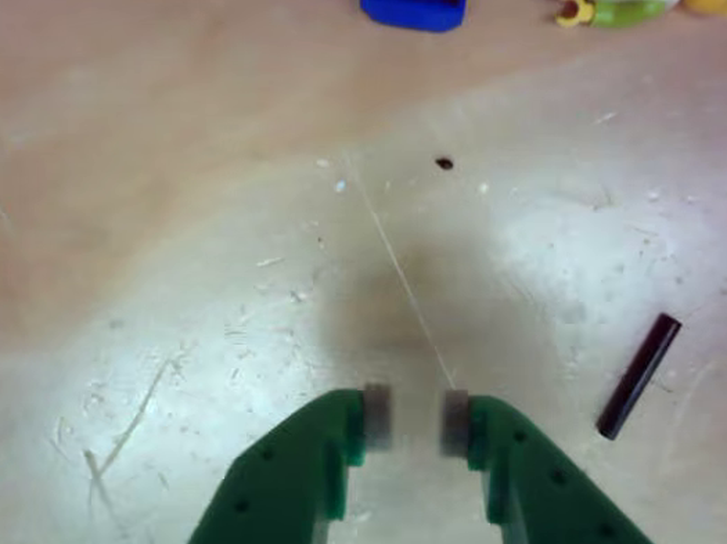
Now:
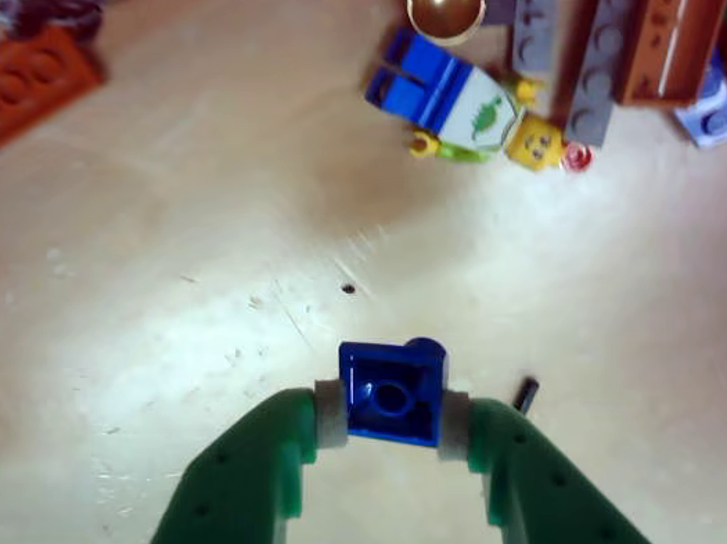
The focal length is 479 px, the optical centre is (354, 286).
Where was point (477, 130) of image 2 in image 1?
moved
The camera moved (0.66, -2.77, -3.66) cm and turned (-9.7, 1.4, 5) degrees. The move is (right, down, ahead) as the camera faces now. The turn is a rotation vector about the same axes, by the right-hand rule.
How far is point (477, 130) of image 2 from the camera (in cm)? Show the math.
In image 1: it moved, so can't triangulate
Depth by eye: about 16.0 cm
